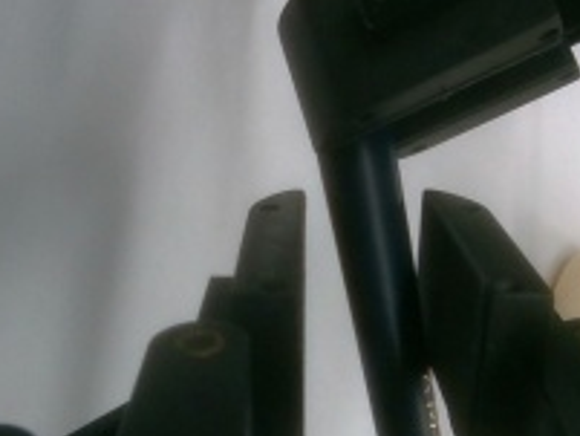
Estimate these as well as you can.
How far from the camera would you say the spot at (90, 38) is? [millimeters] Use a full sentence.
Relative to the camera, the spot at (90, 38) sits at a depth of 138 mm.

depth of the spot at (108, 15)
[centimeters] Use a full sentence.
The range from the camera to the spot at (108, 15) is 14.1 cm.

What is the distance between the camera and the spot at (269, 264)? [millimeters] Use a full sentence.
The camera is separated from the spot at (269, 264) by 78 mm.

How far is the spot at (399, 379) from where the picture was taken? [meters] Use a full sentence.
The distance from the camera to the spot at (399, 379) is 0.089 m.

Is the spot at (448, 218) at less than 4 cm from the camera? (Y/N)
N

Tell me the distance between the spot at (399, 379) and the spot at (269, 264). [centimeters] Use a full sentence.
A straight line from the spot at (399, 379) to the spot at (269, 264) would be 2.7 cm long.

